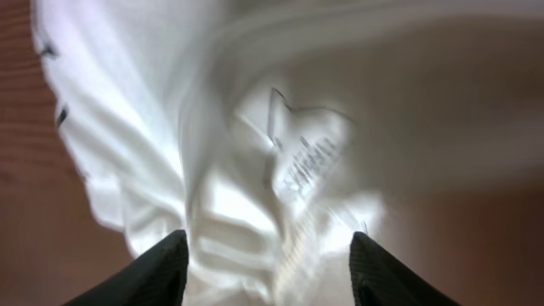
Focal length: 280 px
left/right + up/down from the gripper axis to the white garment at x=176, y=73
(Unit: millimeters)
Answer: Left by 56 millimeters and up by 46 millimeters
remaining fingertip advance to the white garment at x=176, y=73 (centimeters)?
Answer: About 9.5 centimeters
